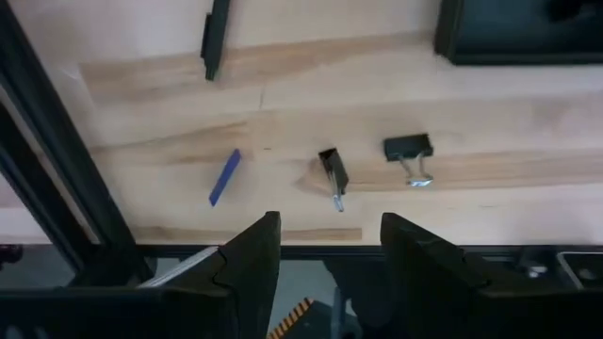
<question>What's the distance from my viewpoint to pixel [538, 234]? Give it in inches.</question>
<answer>About 10.5 inches</answer>
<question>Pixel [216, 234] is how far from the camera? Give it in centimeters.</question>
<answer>About 30.8 centimeters</answer>
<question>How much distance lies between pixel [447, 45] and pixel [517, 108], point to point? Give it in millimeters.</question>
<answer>About 83 millimeters</answer>
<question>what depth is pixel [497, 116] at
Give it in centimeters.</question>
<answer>About 21.6 centimeters</answer>
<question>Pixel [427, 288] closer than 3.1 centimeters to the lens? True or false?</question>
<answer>False</answer>
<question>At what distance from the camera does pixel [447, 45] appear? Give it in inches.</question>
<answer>About 6.8 inches</answer>
